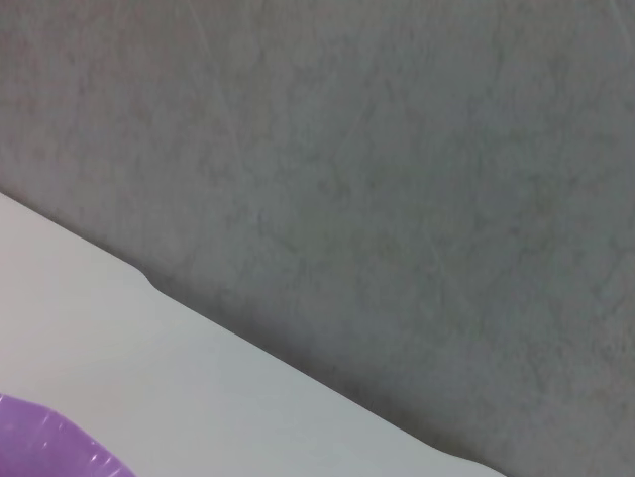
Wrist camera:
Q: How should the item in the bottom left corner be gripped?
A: Gently, by its rim
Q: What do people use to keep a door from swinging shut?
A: A doorstop
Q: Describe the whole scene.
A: A mottled grey surface with faint scratches fills most of the view. A smooth white surface runs diagonally across the lower left, with small steps along its edge. Part of a shiny purple item with a ridged rim shows in the bottom left corner.
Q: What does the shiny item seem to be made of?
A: Thin, glossy plastic
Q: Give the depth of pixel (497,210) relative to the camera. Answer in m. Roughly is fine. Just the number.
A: 0.54
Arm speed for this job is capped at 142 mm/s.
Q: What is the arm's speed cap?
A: The arm's speed is capped at 142 mm/s.
